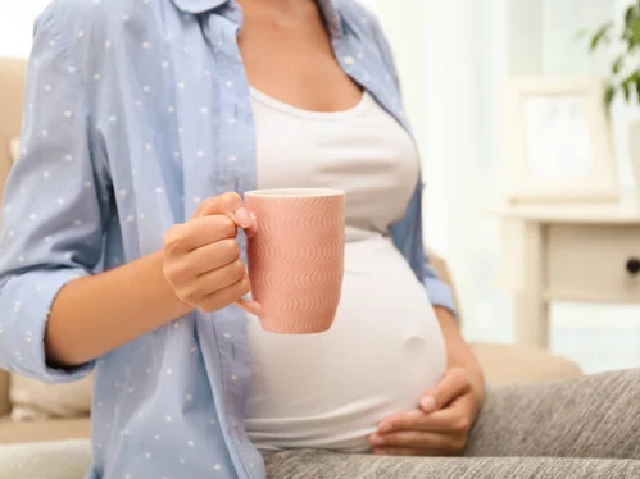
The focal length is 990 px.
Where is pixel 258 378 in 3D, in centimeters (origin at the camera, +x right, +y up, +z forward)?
(-5, -12, 89)

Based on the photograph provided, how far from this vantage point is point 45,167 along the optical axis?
868 millimetres

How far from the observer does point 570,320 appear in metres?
2.70

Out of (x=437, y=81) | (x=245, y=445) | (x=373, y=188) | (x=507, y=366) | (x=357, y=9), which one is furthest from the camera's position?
(x=437, y=81)

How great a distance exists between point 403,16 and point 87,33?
1545 mm

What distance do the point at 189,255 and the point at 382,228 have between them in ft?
1.28

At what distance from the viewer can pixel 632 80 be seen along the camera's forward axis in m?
1.95

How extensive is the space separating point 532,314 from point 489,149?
680 mm

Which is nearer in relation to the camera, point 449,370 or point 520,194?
point 449,370

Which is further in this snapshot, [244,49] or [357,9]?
[357,9]

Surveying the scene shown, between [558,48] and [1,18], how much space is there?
51.4 inches

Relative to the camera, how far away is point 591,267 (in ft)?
5.93

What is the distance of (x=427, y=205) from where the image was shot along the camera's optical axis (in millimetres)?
2448

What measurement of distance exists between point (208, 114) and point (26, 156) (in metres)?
0.16

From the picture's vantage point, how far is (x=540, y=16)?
2409mm

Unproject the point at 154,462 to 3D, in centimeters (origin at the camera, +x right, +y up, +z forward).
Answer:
(-14, -19, 85)

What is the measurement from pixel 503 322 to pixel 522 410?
160 centimetres

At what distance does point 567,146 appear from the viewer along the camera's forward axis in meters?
2.08

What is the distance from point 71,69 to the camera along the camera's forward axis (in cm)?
87

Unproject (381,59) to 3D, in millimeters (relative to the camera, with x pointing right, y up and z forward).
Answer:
(74, 216, 1189)

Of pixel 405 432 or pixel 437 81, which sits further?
pixel 437 81

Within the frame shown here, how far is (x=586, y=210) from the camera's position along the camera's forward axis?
184 centimetres

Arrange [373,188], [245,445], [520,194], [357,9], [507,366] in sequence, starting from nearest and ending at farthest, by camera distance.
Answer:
[245,445], [373,188], [357,9], [507,366], [520,194]
